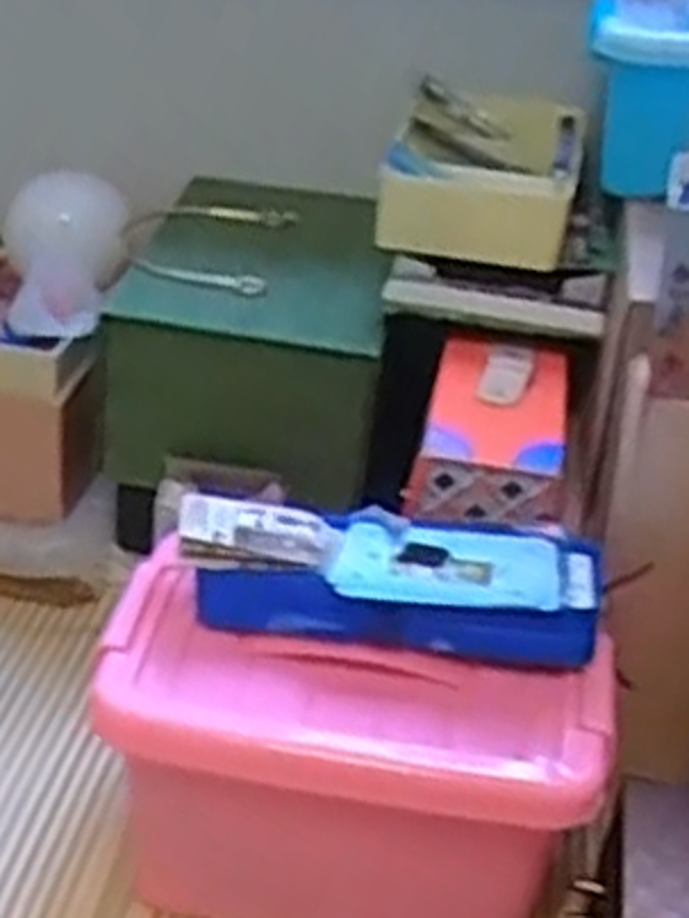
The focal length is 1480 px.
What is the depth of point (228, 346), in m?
1.020
